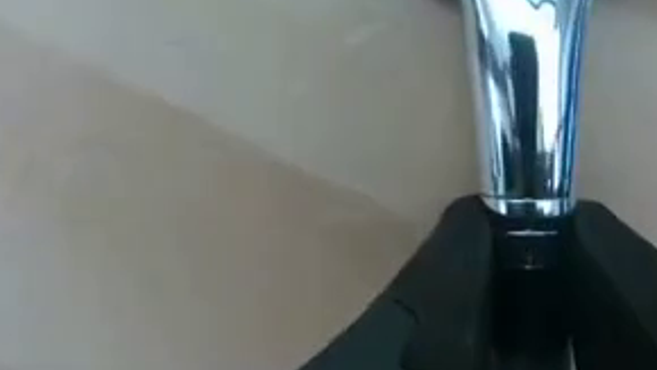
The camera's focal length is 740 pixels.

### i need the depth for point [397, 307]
7.4 centimetres

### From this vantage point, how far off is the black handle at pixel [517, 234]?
9.0 centimetres

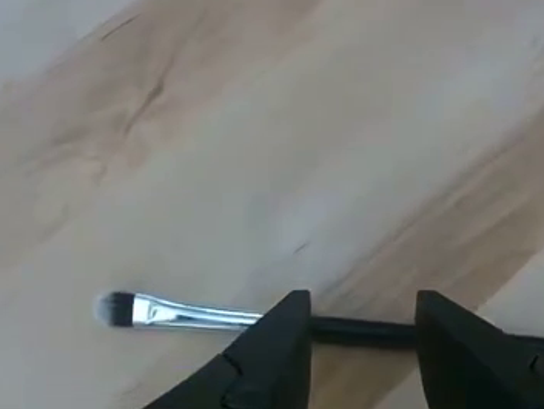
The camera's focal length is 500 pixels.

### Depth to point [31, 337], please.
13.1 centimetres

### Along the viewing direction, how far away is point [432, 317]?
8.9 centimetres

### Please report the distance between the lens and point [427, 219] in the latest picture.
12.9 centimetres

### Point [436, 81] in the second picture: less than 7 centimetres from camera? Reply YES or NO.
NO

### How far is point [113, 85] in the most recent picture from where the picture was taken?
14.9 centimetres

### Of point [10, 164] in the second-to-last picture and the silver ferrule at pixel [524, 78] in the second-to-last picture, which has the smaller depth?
the silver ferrule at pixel [524, 78] in the second-to-last picture

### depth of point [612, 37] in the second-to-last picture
9.7 centimetres

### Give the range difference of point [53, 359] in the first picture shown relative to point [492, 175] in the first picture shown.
2.2 centimetres

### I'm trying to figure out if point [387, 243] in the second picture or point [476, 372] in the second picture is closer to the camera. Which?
point [476, 372] in the second picture

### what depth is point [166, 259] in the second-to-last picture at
10.8 centimetres

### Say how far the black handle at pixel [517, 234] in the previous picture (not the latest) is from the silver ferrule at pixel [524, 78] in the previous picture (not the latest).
1.9 centimetres

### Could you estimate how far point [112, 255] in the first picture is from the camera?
10.9 centimetres

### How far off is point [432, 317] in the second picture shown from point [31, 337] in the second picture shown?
10.0 centimetres

